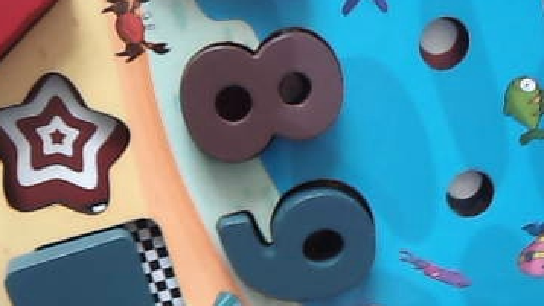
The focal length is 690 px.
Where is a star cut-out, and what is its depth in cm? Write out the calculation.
Location: (48, 171)
Opposite edges: (24, 100), (99, 211)
Apparent size = sqrt((99 - 24)^2 + (211 - 100)^2) = 134 px
True size: about 3.4 cm
Distance = focal length * true size / apparent size = 690 * 3.4 / 134 = 17.5 cm
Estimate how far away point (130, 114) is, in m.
0.17
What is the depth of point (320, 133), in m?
0.17
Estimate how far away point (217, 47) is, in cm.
16.4
